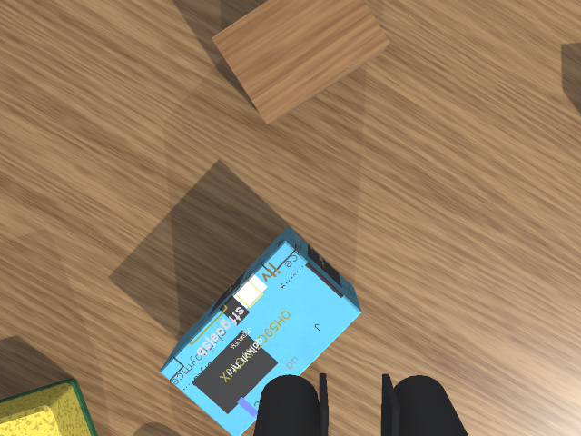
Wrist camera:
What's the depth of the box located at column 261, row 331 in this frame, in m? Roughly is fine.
0.28 m
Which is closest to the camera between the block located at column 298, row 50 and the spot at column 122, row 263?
the block located at column 298, row 50
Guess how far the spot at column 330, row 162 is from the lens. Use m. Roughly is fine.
0.31 m
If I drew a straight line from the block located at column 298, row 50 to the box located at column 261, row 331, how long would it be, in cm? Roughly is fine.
12 cm
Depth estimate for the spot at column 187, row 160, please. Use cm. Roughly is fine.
32 cm
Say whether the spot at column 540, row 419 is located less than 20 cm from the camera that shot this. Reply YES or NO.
NO
